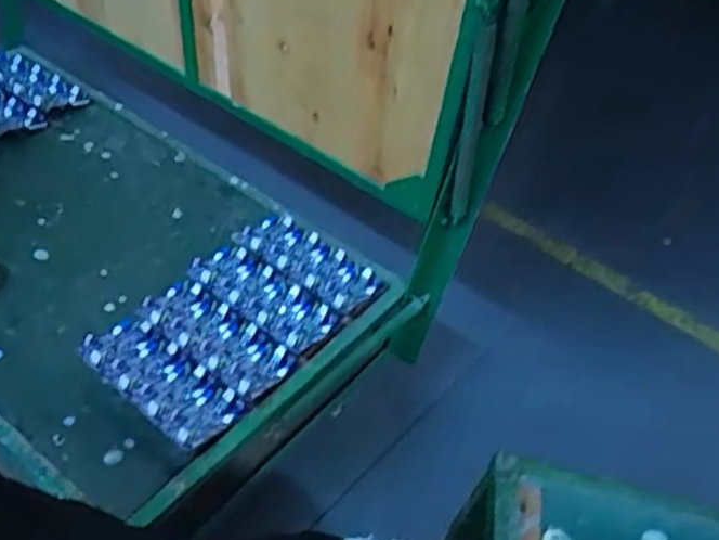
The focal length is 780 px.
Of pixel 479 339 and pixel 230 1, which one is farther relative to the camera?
pixel 479 339

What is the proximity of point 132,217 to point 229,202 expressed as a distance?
167mm

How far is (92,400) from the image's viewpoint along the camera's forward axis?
0.910m

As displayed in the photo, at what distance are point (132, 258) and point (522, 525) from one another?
2.244 ft

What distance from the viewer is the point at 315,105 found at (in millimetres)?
1069

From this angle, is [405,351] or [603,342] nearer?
[405,351]

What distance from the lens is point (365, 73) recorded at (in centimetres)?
97.9

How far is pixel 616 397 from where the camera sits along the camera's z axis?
157.6cm

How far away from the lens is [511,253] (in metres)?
1.672

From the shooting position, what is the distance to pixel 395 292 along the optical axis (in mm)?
1141

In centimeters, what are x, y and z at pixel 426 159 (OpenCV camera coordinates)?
(7.8, -13.6, 101.4)

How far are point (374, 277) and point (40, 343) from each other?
0.479 metres

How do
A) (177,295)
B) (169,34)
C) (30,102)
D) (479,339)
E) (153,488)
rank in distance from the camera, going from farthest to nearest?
(479,339)
(30,102)
(169,34)
(177,295)
(153,488)

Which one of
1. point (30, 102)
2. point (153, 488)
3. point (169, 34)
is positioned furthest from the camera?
point (30, 102)

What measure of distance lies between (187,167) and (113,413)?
510 millimetres

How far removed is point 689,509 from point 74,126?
42.68 inches

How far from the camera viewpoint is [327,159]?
1.105m

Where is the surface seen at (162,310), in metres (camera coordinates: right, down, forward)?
(-0.255, 0.052, 0.980)

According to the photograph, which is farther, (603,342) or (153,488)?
(603,342)

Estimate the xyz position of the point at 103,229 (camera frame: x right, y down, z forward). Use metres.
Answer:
(-0.382, -0.062, 1.122)

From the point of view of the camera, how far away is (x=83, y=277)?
3.386ft

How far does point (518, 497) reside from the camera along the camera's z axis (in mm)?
655

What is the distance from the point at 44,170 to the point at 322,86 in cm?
46.8
